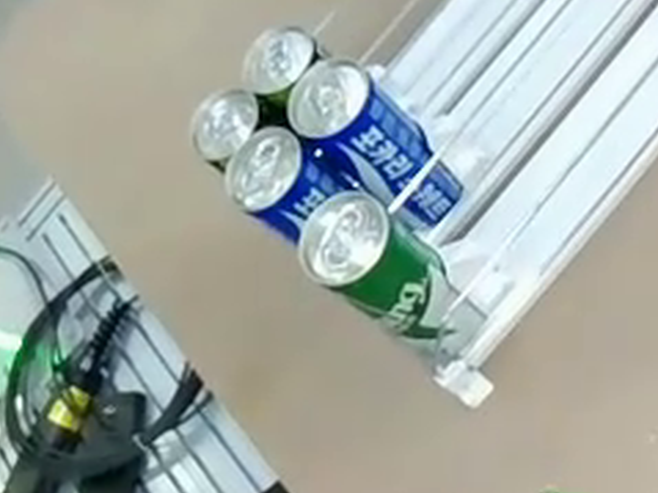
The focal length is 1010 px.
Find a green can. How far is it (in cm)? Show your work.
Location: (359, 254)
Endpoints: (356, 304), (406, 228)
Span in pixels = √((406 - 356)² + (304 - 228)²) = 91 px
Real span ≈ 4.7 cm
Depth = focal length · real span / span in pixels = 1010 · 4.7 / 91 = 52.2 cm
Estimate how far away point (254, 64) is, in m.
0.633
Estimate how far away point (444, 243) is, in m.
0.637
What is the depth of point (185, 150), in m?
0.824
